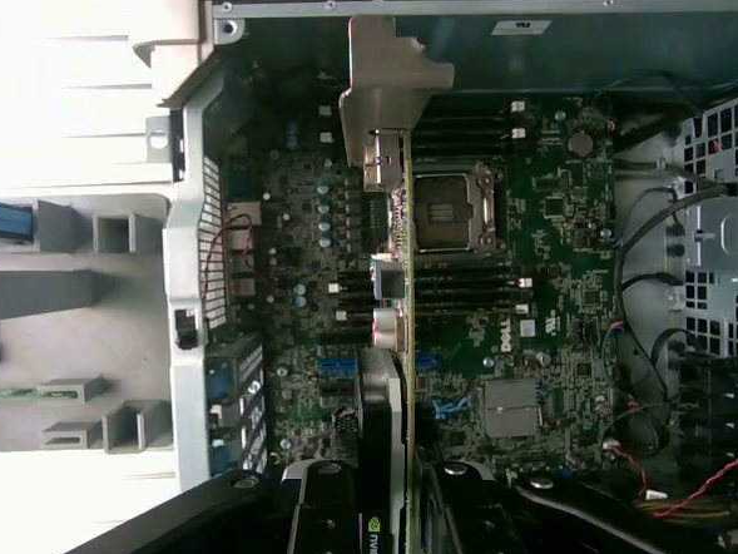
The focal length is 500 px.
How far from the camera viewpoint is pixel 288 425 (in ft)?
1.28

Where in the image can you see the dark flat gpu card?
(387, 354)

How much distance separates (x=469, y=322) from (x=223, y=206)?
208mm

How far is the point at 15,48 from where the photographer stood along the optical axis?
394mm

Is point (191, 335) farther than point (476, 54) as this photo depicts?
No

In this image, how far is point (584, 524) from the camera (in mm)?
88

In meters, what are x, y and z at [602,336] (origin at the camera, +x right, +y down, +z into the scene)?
(0.190, 0.049, 0.402)

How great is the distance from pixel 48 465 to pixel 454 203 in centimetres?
39.7

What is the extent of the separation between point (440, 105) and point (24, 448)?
1.430 feet

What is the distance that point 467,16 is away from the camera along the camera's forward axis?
0.26 meters

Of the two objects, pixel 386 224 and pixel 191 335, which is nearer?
pixel 191 335

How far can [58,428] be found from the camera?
1.244 feet

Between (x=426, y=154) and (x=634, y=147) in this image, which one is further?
(x=634, y=147)

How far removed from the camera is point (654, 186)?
0.41 meters

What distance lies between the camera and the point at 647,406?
385 mm

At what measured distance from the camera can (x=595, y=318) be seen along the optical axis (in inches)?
15.81

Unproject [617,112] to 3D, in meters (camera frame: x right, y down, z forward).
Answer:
(0.204, -0.136, 0.408)

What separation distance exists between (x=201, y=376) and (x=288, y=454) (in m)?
0.18
